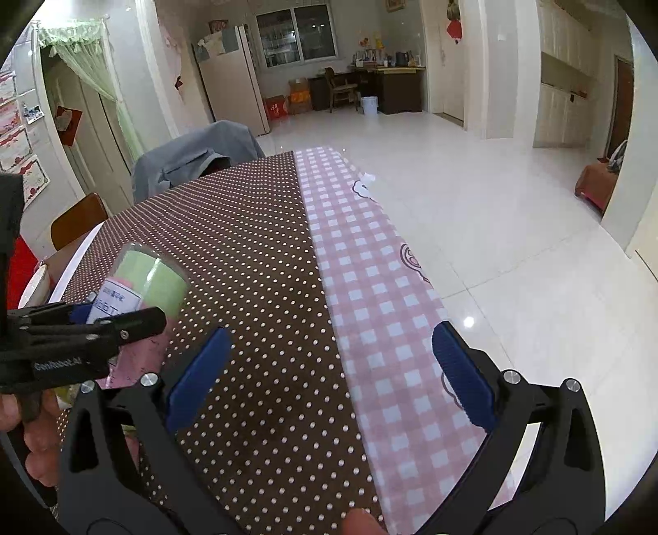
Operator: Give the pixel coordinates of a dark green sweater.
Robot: no dark green sweater in this image
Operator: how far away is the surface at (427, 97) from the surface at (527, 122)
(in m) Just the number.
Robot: 1.57
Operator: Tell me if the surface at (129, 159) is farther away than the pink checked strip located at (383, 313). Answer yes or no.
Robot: yes
